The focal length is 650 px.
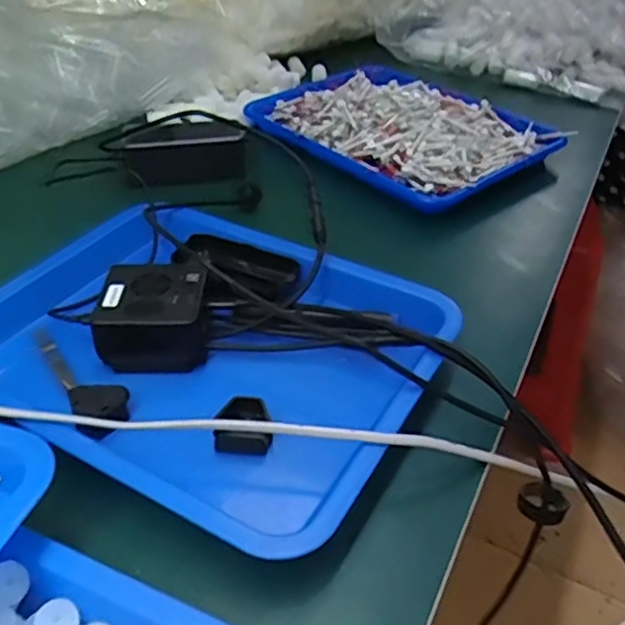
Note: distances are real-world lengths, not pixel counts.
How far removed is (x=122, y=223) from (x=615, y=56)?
30.46 inches

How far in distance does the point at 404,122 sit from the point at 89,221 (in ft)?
1.187

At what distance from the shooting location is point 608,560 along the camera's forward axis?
1117 mm

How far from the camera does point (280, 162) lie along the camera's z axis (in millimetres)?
698

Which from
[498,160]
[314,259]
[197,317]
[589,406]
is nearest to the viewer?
[197,317]

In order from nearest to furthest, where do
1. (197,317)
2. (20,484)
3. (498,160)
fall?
1. (20,484)
2. (197,317)
3. (498,160)

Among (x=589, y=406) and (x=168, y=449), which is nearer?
(x=168, y=449)

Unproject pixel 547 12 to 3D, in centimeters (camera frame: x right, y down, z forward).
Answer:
(33.2, -42.5, 91.9)

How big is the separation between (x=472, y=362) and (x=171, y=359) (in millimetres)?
217

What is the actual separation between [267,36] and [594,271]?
2.241 feet

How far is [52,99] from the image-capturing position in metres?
0.751

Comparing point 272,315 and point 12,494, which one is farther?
point 272,315

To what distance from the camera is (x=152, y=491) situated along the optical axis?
1.202 feet

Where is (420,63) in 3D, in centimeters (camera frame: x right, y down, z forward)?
(16.8, -38.6, 100.8)

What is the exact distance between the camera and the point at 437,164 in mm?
683

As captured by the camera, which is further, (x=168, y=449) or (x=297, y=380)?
(x=297, y=380)

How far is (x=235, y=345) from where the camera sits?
19.87 inches

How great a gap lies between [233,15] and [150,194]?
1.243ft

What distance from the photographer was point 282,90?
0.868 meters

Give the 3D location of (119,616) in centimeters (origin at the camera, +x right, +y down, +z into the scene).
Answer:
(-9.7, 15.2, 32.4)

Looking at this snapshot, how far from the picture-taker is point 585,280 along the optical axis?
1.142 metres

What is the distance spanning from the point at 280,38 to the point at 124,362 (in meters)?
0.633

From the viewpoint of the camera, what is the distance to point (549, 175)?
2.448 ft
